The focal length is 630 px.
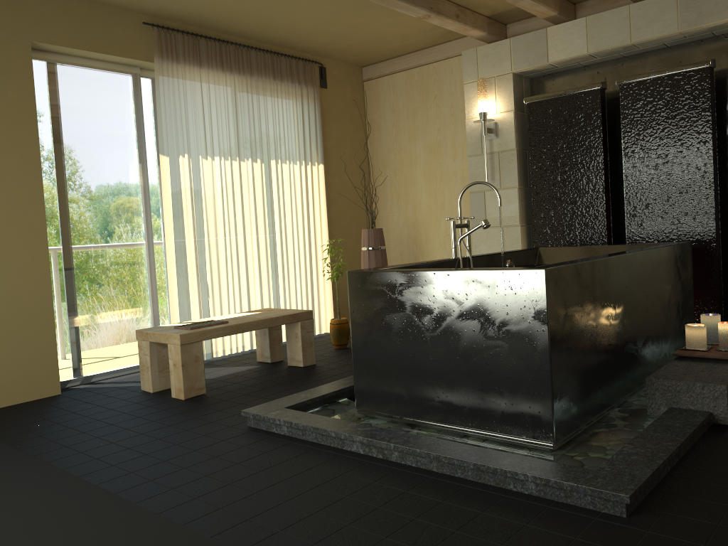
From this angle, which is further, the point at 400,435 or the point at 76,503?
the point at 400,435

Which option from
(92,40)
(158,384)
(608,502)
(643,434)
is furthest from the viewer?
(92,40)

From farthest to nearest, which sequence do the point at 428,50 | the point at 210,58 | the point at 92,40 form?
the point at 428,50
the point at 210,58
the point at 92,40

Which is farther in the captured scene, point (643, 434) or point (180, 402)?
point (180, 402)

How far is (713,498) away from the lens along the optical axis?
205 centimetres

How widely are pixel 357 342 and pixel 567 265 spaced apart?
110 cm

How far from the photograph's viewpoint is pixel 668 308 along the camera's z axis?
3668 millimetres

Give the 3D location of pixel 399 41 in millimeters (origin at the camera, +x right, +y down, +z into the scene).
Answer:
(320, -2019, 5737)

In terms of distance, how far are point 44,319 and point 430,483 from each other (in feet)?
9.76

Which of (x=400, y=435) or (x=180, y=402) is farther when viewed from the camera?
(x=180, y=402)

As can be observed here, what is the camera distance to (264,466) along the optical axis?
261cm

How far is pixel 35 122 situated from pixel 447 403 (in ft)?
10.5

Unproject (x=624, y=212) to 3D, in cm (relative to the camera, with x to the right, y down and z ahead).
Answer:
(202, -40, 488)

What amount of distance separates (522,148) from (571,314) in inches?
111

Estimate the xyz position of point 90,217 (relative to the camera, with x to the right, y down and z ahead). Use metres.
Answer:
(-1.96, -0.33, 4.53)

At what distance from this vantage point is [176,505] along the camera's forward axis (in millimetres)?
2267

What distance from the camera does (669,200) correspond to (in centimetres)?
439

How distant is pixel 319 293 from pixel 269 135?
152 cm

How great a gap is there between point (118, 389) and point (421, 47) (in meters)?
4.02

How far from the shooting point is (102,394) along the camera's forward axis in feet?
13.4

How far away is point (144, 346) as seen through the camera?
160 inches

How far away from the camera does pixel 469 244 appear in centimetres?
394

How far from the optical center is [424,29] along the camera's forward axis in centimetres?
544
